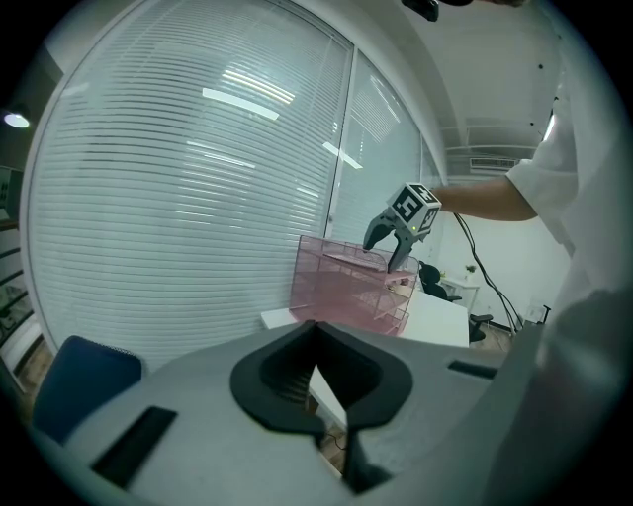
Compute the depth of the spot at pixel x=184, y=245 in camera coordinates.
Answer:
That's 31.8 centimeters.
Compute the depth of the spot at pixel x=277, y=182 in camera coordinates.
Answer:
That's 44.2 centimeters.
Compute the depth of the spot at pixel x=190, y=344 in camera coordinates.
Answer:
That's 34.6 centimeters.
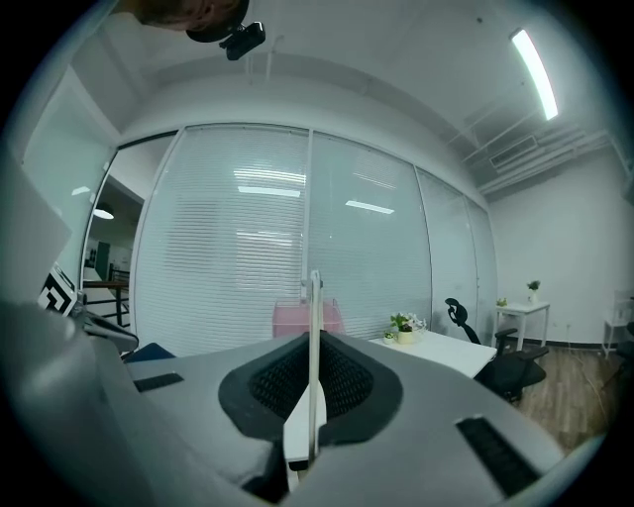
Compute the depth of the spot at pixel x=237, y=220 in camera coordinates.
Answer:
That's 79.0 centimeters.
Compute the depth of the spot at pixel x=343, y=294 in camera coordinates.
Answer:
That's 86.3 centimeters.
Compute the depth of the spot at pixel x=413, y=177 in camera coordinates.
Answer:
That's 123.4 centimeters.
